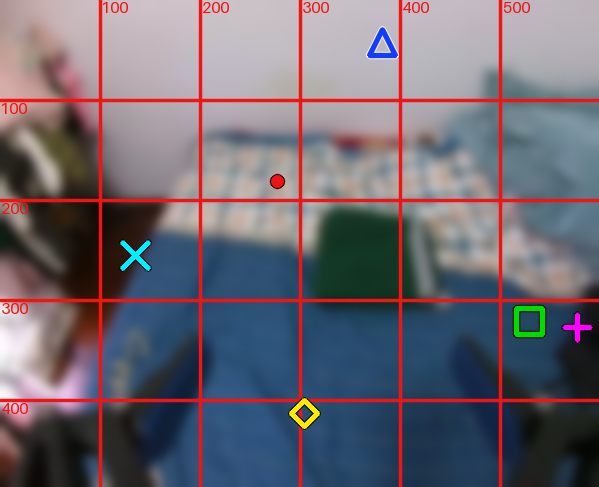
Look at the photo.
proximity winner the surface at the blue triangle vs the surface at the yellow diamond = surface at the yellow diamond
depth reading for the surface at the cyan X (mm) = 1458
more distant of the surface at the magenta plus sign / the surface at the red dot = surface at the red dot
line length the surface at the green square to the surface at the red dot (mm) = 899
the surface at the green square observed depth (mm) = 607
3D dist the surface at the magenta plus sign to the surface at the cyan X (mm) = 1910
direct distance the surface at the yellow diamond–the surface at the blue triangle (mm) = 1134
